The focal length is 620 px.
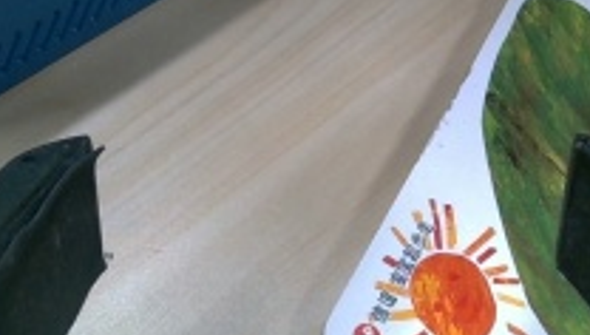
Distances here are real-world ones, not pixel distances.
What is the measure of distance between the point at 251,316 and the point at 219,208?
31 mm

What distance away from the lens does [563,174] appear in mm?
183

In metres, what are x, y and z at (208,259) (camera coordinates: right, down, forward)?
(-0.023, 0.024, 0.164)

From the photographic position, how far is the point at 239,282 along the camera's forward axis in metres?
0.163

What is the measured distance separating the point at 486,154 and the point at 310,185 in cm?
5.2

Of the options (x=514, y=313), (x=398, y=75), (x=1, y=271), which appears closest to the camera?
(x=1, y=271)

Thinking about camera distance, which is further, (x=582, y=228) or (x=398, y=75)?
(x=398, y=75)

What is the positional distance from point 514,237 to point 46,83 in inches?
5.62

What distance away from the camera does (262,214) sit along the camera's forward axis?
17.4 cm

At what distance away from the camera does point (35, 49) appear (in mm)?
179

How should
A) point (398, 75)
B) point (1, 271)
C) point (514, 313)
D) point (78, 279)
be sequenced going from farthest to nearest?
point (398, 75) > point (514, 313) > point (78, 279) > point (1, 271)

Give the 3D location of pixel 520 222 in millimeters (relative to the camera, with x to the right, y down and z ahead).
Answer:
(62, 15, 174)

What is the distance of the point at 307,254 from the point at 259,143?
37mm

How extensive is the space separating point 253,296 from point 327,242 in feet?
0.086

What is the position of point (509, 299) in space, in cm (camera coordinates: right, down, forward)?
(5.5, 3.4, 16.2)

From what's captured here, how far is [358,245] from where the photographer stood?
17.5 centimetres

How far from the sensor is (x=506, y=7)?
21.5 centimetres

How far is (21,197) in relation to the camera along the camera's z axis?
7.7 centimetres

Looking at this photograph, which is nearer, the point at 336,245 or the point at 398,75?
the point at 336,245

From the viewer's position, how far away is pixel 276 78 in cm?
19.9

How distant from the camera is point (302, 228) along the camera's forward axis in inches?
6.86

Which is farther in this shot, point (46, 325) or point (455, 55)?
point (455, 55)
